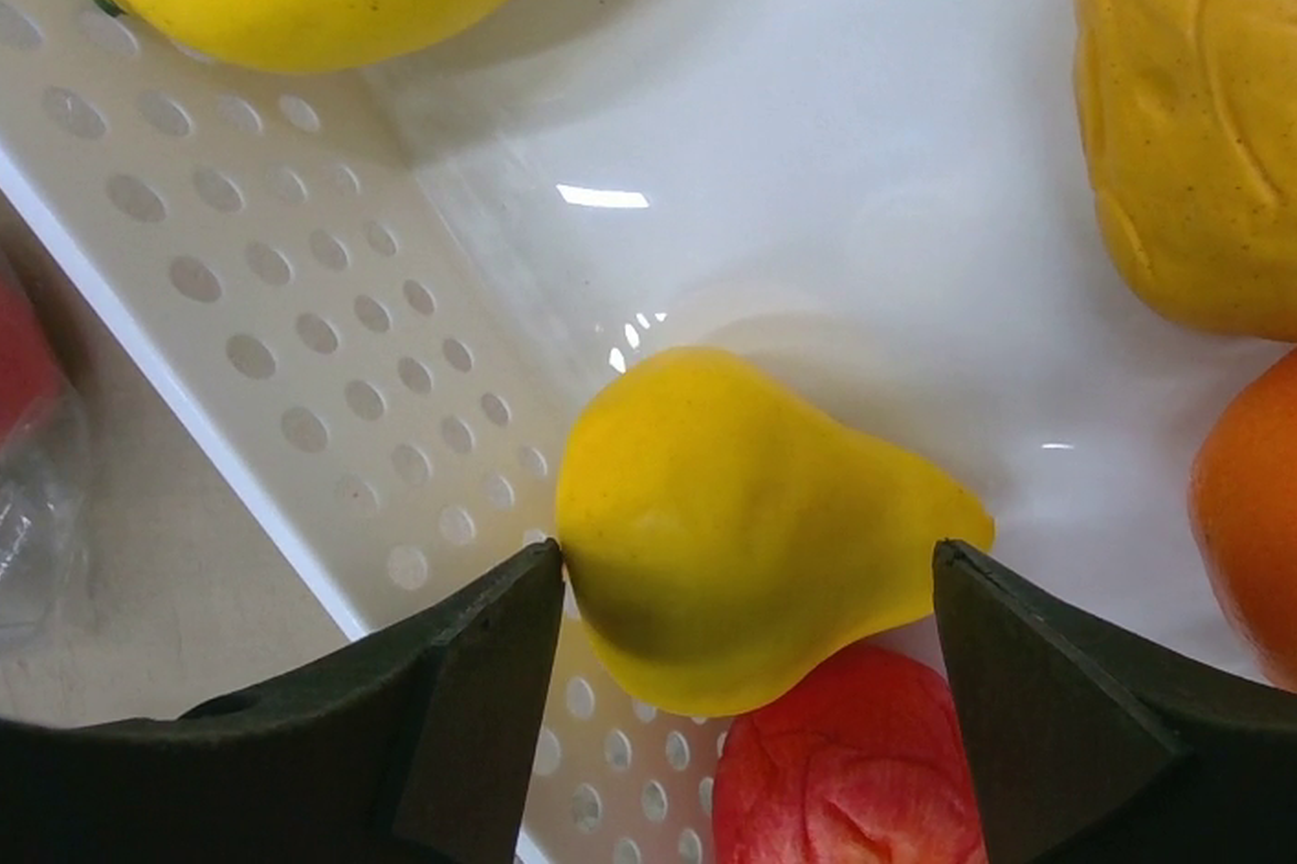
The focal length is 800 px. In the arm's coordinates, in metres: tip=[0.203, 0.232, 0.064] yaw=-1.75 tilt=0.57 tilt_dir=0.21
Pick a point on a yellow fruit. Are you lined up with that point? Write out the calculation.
Yellow fruit: at (756, 523)
Where the gripper would land: (747, 575)
Offset right in the picture ~ 0.004 m
Offset up in the picture ~ 0.014 m
Picture right, in the arm's axes = (cos(yaw), sin(yaw)) = (cos(-1.75), sin(-1.75)) = (-0.178, -0.984)
Picture up, in the arm's axes = (-sin(yaw), cos(yaw)) = (0.984, -0.178)
Move = offset right * picture right + offset up * picture up = 0.004 * (-0.178, -0.984) + 0.014 * (0.984, -0.178) = (0.013, -0.006) m
Goal = tip + move = (0.203, 0.232) + (0.013, -0.006) = (0.216, 0.226) m
Distance to move = sqrt(0.013**2 + (-0.006)**2) = 0.014 m
Lined up (within 0.02 m)? 0.014 < 0.02, so yes
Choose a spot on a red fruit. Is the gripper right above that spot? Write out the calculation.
Red fruit: at (842, 773)
Where the gripper would land: (747, 575)
Offset right in the picture ~ 0.019 m
Offset up in the picture ~ -0.039 m
Picture right, in the arm's axes = (cos(yaw), sin(yaw)) = (cos(-1.75), sin(-1.75)) = (-0.178, -0.984)
Picture up, in the arm's axes = (-sin(yaw), cos(yaw)) = (0.984, -0.178)
Move = offset right * picture right + offset up * picture up = 0.019 * (-0.178, -0.984) + (-0.039) * (0.984, -0.178) = (-0.042, -0.012) m
Goal = tip + move = (0.203, 0.232) + (-0.042, -0.012) = (0.161, 0.220) m
Distance to move = sqrt((-0.042)**2 + (-0.012)**2) = 0.044 m
Lined up (within 0.02 m)? 0.044 >= 0.02, so no
